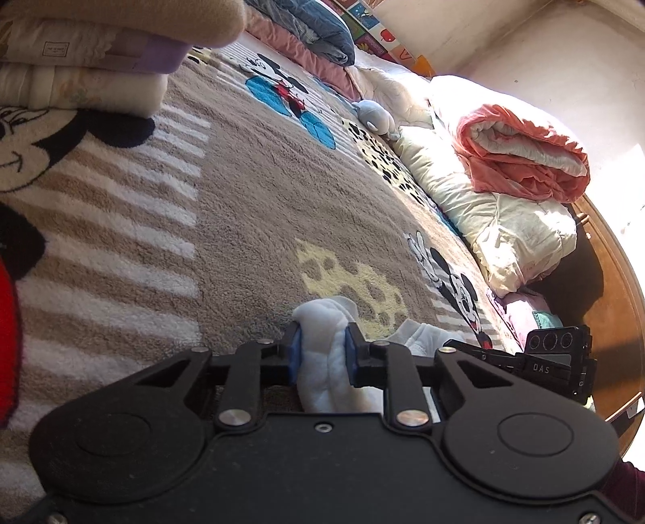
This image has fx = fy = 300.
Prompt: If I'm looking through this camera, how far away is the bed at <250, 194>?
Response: Around 0.211 metres.

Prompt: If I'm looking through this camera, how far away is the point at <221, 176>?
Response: Around 0.197 metres.

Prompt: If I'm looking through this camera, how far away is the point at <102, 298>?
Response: Around 0.094 metres.

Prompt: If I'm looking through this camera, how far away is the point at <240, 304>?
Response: Around 0.147 metres.

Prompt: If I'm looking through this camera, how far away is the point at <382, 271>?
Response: Around 0.298 metres.

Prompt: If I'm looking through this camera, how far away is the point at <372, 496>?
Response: Around 0.039 metres.

